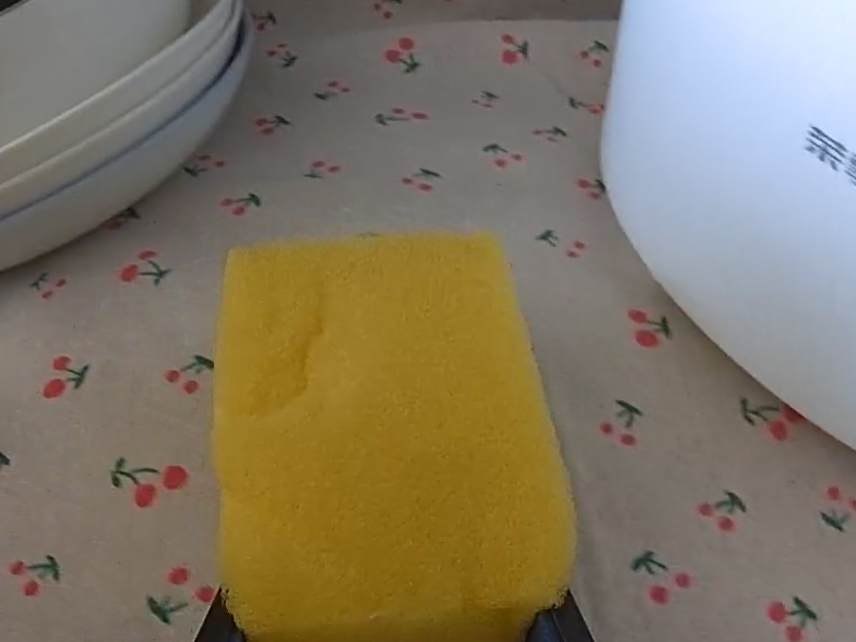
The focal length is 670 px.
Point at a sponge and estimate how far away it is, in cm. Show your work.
Location: (395, 498)
Endpoints: (217, 469), (556, 442)
Apparent size = √((556 - 217)² + (469 - 442)²) = 340 px
Physical size ≈ 5.8 cm
Distance from the camera = focal length × physical size / apparent size = 670 × 5.8 / 340 = 11.4 cm
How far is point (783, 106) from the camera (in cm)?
10.0
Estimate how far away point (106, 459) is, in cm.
16.0
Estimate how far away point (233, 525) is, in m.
0.106
